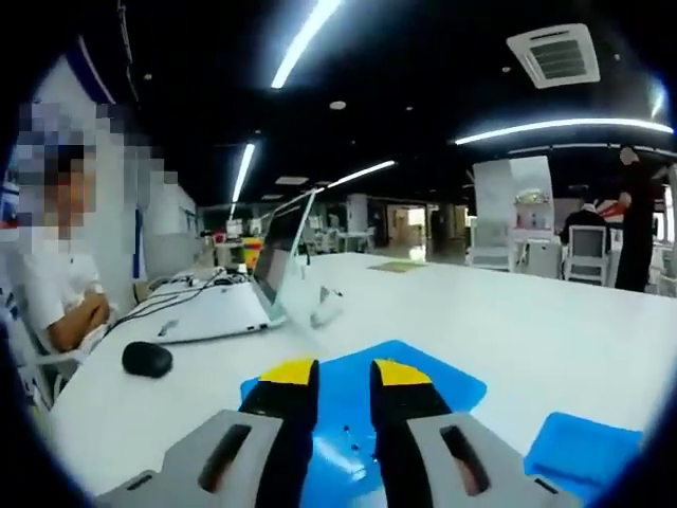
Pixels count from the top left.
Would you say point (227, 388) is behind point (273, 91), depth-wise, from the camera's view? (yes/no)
no
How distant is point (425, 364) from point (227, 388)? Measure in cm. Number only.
22.0
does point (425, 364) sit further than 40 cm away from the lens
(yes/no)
no
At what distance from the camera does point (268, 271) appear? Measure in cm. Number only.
49.3
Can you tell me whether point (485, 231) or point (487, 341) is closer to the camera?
point (487, 341)
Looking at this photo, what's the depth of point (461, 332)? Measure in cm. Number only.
31.8
